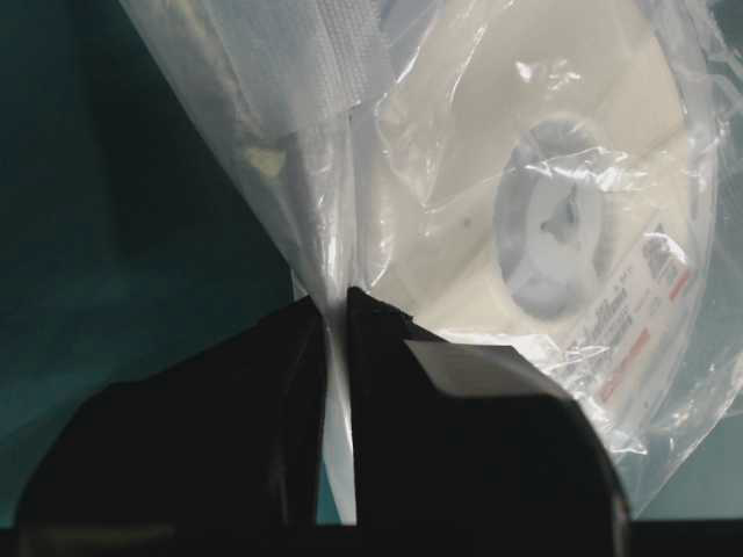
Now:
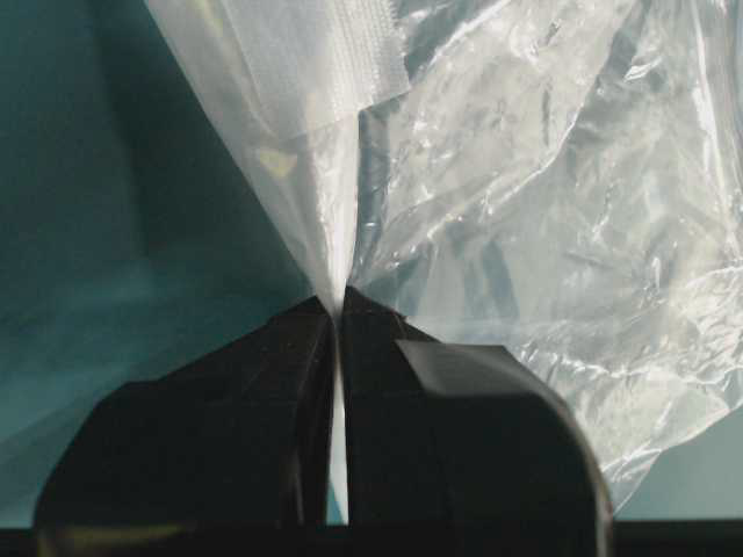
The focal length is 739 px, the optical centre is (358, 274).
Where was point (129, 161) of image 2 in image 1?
[115, 162]
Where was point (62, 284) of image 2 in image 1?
[46, 288]
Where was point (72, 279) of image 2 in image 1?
[57, 282]
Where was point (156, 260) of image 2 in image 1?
[142, 263]
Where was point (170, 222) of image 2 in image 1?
[156, 224]
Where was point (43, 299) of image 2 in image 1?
[27, 304]
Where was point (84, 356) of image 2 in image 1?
[69, 362]
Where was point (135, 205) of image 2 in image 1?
[121, 207]
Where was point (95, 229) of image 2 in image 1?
[80, 231]
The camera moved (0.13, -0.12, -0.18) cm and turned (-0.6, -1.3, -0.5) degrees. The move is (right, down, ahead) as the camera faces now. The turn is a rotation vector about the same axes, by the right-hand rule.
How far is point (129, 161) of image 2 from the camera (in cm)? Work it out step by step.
In image 1: (115, 162)
Lens distortion: small
With the camera's turn undone = (115, 162) rotated by (0.6, 1.3, 0.5) degrees = (134, 153)
Shift in y = 153 - 161 = -8 px, too small to triangulate
Estimated depth ≈ 13.9 cm
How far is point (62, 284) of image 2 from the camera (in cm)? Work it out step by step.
In image 1: (46, 288)
Lens distortion: small
With the camera's turn undone = (46, 288) rotated by (0.6, 1.3, 0.5) degrees = (66, 278)
Shift in y = 278 - 284 = -6 px, too small to triangulate
Estimated depth ≈ 13.8 cm
